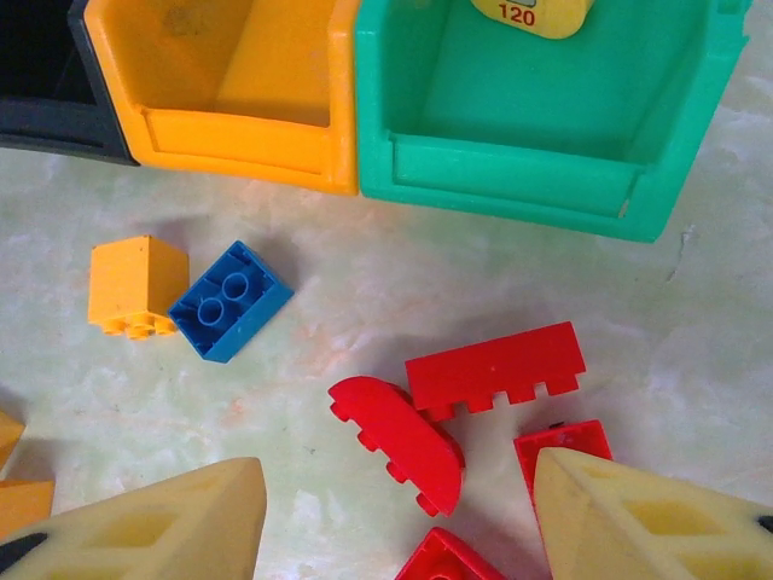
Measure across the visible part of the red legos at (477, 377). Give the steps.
Real span ≈ 6.3 cm
Edge pixels: (411, 392), (581, 354)
Apparent span = √((581 − 411)² + (392 − 354)²) = 174 px
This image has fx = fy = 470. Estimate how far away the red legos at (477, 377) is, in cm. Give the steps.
Depth = focal length × real span ÷ apparent span = 470 × 6.3 ÷ 174 = 17.0 cm
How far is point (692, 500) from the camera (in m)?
0.069
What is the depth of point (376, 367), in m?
0.214
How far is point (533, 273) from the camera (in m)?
0.210
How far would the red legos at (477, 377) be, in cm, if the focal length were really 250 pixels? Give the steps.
Depth = focal length × real span ÷ apparent span = 250 × 6.3 ÷ 174 = 9.1 cm
